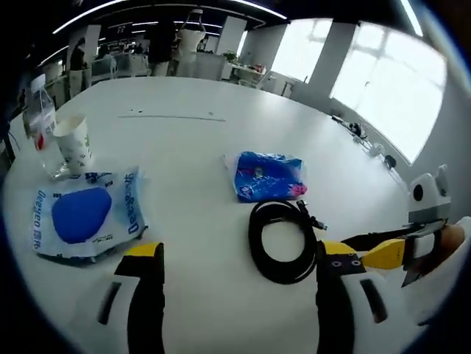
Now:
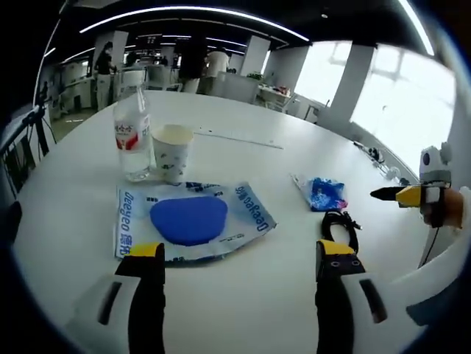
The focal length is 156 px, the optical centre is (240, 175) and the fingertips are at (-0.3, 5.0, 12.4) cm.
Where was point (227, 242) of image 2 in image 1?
[97, 243]
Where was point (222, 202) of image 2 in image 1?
[107, 194]
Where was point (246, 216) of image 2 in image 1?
[123, 212]
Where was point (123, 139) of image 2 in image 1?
[35, 140]
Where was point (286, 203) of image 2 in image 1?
[207, 189]
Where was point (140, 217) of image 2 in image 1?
[47, 214]
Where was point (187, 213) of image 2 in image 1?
[74, 208]
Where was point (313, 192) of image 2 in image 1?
[245, 174]
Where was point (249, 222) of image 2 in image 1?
[124, 220]
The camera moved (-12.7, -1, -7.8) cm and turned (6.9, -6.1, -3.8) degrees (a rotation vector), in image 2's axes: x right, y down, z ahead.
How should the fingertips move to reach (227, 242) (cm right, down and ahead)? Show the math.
In image 1: (97, 243)
Lens distortion: too large to triangulate
Estimated depth ≈ 18.2 cm
Right of the camera ≈ -1.6 cm
Down from the camera ≈ 8.4 cm
Offset = (right, down, depth) - fingertips = (-1.6, 8.4, 18.2) - (-0.3, 5.0, 12.4) = (-1.3, 3.4, 5.8) cm
Would the fingertips close on that exact spot? no
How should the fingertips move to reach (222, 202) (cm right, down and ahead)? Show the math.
In image 1: (107, 194)
Lens distortion: too large to triangulate
Estimated depth ≈ 23.2 cm
Right of the camera = (x - centre x) · depth / focal length = (222 - 240) · 23.2 / 156 = -2.7 cm
Down from the camera = (y - centre y) · depth / focal length = (202 - 175) · 23.2 / 156 = 4.0 cm
Offset = (right, down, depth) - fingertips = (-2.7, 4.0, 23.2) - (-0.3, 5.0, 12.4) = (-2.4, -1.0, 10.8) cm
Would the fingertips close on that exact spot? no
